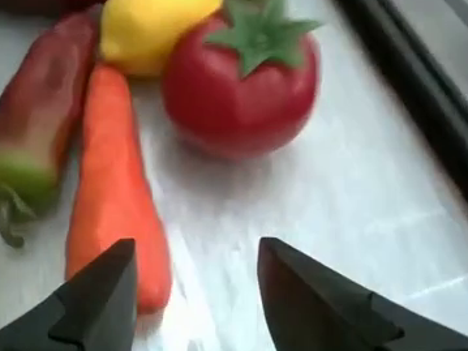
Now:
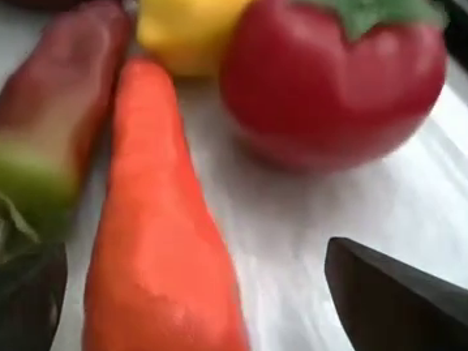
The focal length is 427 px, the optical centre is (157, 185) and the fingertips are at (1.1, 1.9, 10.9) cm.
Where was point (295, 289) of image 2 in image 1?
[213, 245]
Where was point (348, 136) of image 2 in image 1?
[247, 138]
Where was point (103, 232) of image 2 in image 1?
[77, 212]
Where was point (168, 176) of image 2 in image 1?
[123, 171]
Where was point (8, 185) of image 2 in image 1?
[10, 179]
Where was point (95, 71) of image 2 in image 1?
[69, 85]
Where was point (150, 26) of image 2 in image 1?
[109, 46]
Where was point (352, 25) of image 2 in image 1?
[246, 62]
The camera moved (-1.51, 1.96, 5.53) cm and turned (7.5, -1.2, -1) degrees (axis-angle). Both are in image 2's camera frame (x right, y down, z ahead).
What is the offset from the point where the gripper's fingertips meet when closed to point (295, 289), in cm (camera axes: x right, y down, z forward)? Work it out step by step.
Same point in image 1: (213, 245)
Lens distortion: small
Without the rotation = (213, 245) rotated by (-7.5, 1.2, 1) degrees = (222, 305)
Shift in x = 222 - 295 = -73 px
Pixels from centre = 222 - 157 = 65 px
Depth = (focal length × move right - pixels from centre × move ahead) / shift = (427 × (-1.51) - 65 × 5.53) / (-73) = (-644.77 - 359.45) / (-73) = -1004.22 / (-73) = 13.8 cm
Right of the camera = (x - centre x) × depth / focal length = (295 - 157) × 13.8 / 427 = 4.5 cm
Down from the camera = (y - centre y) × depth / focal length = (289 - 185) × 13.8 / 427 = 3.4 cm
Offset = (right, down, depth) - fingertips = (4.5, 3.4, 13.8) - (1.1, 1.9, 10.9) = (3.4, 1.5, 2.9) cm
Between the fingers? no
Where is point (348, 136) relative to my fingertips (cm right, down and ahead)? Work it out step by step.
Same point in image 1: (247, 138)
Lens distortion: small
Without the rotation = (247, 138) rotated by (-7.5, 1.2, 1) degrees = (256, 196)
Shift in x = 256 - 348 = -92 px
Pixels from centre = 256 - 157 = 99 px
Depth = (focal length × move right - pixels from centre × move ahead) / shift = (427 × (-1.51) - 99 × 5.53) / (-92) = (-644.77 - 547.47) / (-92) = -1192.24 / (-92) = 13.0 cm
Right of the camera = (x - centre x) × depth / focal length = (348 - 157) × 13.0 / 427 = 5.8 cm
Down from the camera = (y - centre y) × depth / focal length = (136 - 185) × 13.0 / 427 = -1.5 cm
Offset = (right, down, depth) - fingertips = (5.8, -1.5, 13.0) - (1.1, 1.9, 10.9) = (4.7, -3.4, 2.1) cm
Between the fingers? no
